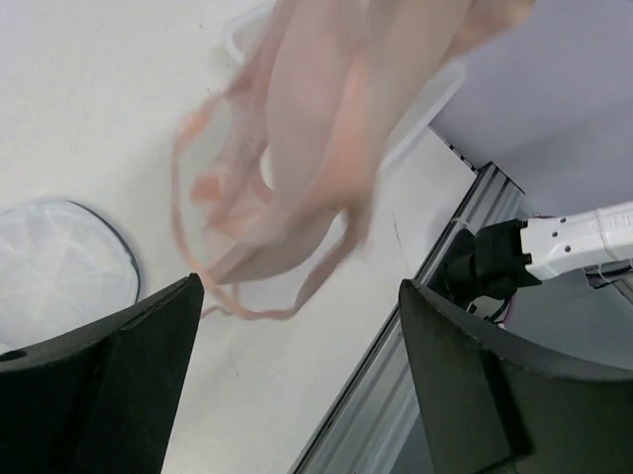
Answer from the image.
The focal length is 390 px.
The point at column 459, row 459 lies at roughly 9.0 cm from the camera.
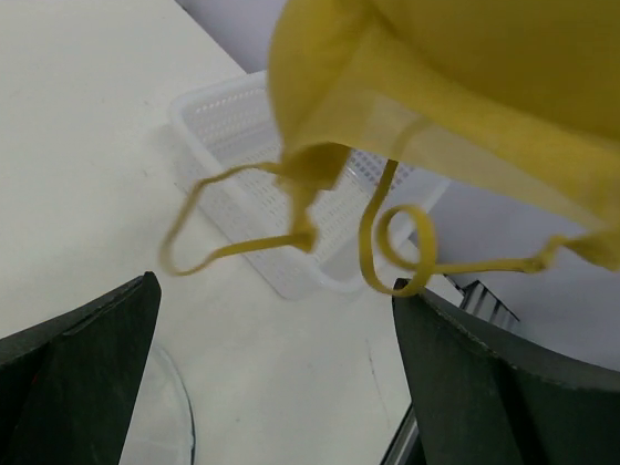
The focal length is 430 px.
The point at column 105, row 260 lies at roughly 40.5 cm from the camera.
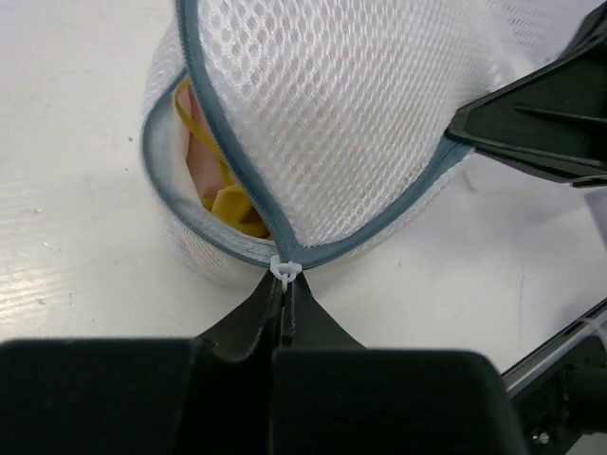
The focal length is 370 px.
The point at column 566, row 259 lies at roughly 48.4 cm from the camera.
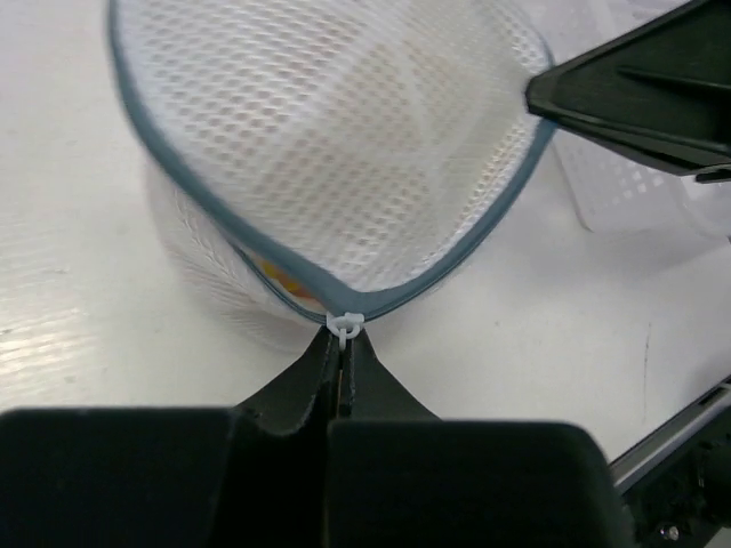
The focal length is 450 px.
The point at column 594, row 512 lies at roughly 2.9 cm from the camera.
